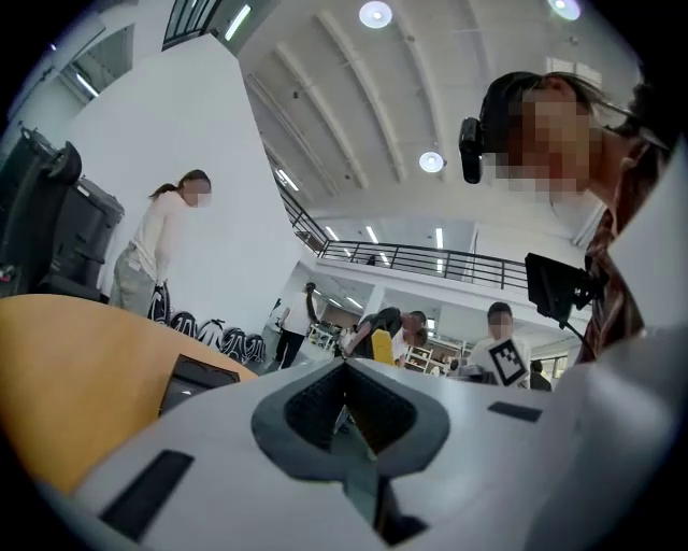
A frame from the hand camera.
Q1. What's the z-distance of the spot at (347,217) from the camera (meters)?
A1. 6.472 m

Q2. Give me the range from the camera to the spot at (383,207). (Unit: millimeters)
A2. 5565 mm

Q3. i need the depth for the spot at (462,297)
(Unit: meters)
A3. 3.005 m

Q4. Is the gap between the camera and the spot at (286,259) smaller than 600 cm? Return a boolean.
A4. true

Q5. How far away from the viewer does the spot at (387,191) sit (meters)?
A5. 5.558 m

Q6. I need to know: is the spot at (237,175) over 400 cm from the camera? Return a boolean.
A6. false

